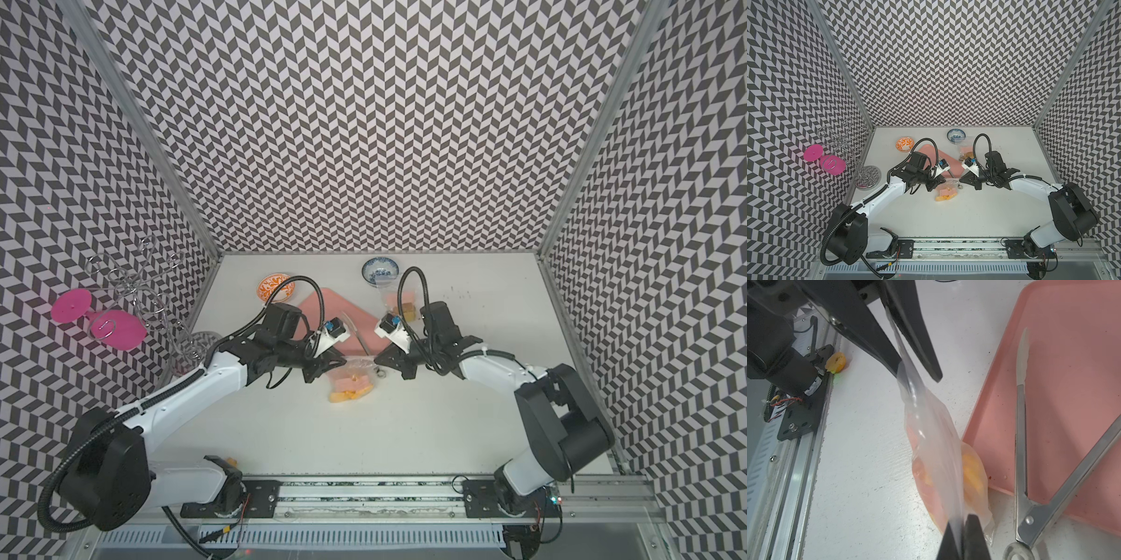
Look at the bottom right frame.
In the photo, the pink tray at x=1096, y=317 is found to the right of the gripper.
Projected onto the approach axis, the distance from the fingertips to the pink tray at x=1096, y=317 comes to 24.6 centimetres.
